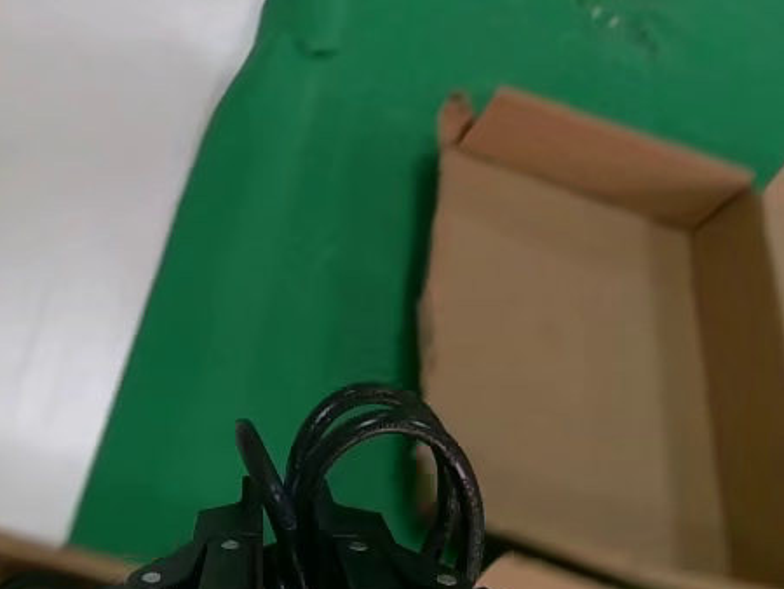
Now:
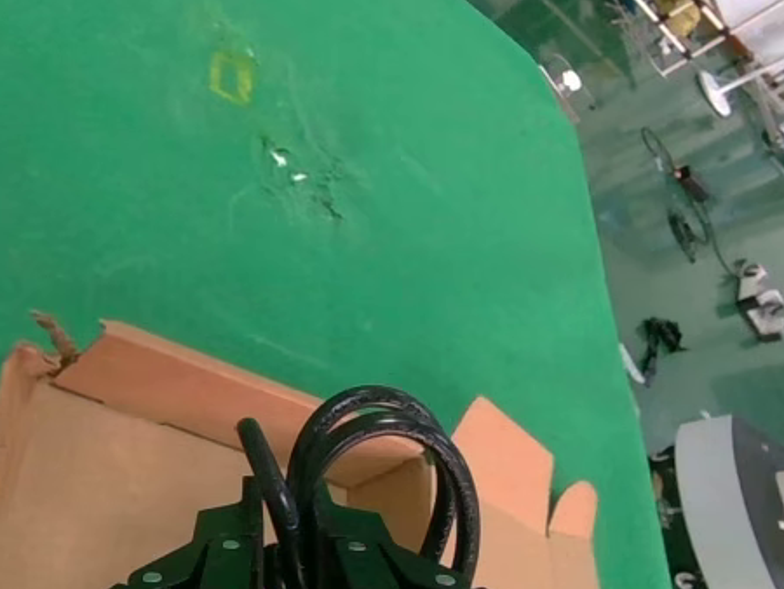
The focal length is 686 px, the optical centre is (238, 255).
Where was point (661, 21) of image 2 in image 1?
out of view
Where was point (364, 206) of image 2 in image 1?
[678, 37]
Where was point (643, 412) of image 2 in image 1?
out of view
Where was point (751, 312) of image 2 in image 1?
out of view
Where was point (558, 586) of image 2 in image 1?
out of view
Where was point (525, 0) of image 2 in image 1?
out of view
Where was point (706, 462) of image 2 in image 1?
out of view
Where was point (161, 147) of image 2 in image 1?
[500, 10]
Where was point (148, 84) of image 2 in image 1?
out of view
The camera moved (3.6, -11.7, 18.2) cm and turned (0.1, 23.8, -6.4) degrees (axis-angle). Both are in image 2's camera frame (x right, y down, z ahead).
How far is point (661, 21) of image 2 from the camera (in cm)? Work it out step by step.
In image 1: out of view, so can't triangulate
Estimated depth ≈ 402.3 cm
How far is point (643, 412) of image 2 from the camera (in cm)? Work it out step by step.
In image 1: out of view, so can't triangulate
Estimated depth ≈ 235.4 cm
